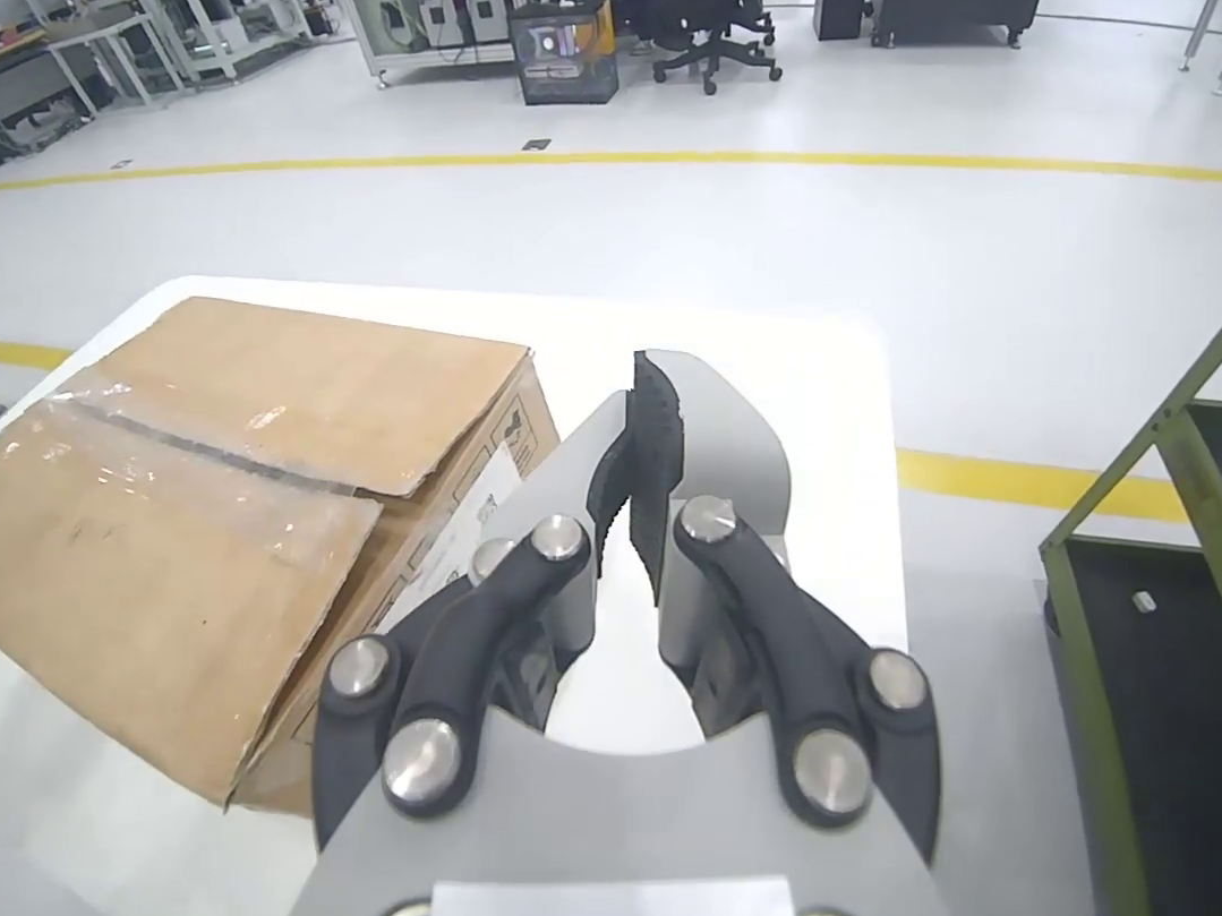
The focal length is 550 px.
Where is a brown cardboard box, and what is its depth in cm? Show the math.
Pixel: (174, 538)
Edge pixels: (83, 715), (350, 320)
Size in pixels = sqrt((350 - 83)^2 + (715 - 320)^2) = 477 px
Actual size: about 24.1 cm
Depth = focal length * actual size / size in pixels = 550 * 24.1 / 477 = 27.8 cm
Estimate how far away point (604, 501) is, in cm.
10.0
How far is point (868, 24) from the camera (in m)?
3.111
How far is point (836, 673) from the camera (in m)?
0.067
